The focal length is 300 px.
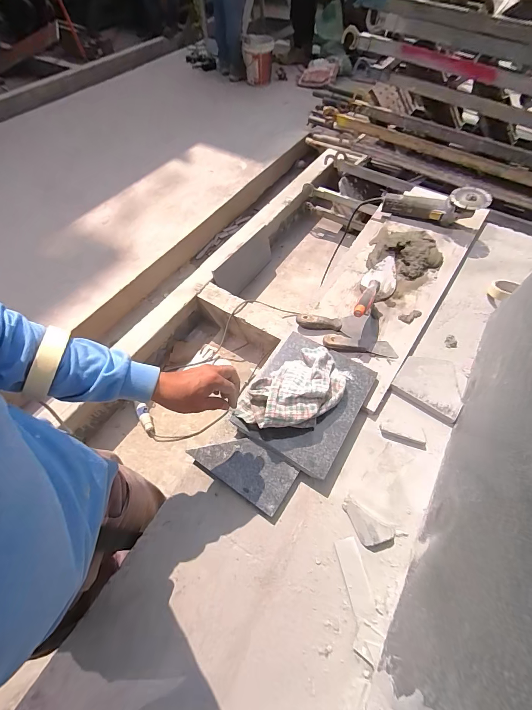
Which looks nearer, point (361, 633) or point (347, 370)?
point (361, 633)

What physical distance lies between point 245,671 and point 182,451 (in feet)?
3.159

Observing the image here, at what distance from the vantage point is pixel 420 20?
1368mm

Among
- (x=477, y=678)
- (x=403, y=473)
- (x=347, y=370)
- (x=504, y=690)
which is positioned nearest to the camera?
(x=504, y=690)

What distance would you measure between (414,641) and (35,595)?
0.450m

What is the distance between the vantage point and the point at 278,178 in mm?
2570

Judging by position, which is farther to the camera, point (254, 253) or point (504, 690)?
point (254, 253)

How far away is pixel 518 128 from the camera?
150.7cm

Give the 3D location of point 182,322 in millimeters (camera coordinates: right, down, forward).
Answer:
(-451, -176, 1615)

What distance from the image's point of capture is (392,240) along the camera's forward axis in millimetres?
885

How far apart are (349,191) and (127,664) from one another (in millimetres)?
2311

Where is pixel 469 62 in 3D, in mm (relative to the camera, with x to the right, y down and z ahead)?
(966, -1385, 1413)

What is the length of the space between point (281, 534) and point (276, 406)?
0.229 m

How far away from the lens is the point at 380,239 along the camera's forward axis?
0.910m

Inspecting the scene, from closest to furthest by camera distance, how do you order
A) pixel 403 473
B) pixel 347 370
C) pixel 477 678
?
pixel 477 678 < pixel 403 473 < pixel 347 370

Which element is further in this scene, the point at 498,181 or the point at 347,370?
the point at 498,181

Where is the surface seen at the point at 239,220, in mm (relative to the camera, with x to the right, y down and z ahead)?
(-199, -1025, 2278)

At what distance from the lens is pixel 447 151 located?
1671 mm

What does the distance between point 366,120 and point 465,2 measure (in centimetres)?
58.0

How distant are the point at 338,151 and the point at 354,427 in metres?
2.388

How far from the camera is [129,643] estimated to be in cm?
46.8

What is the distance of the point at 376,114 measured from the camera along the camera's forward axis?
176.0 cm

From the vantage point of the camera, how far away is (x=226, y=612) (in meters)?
0.484
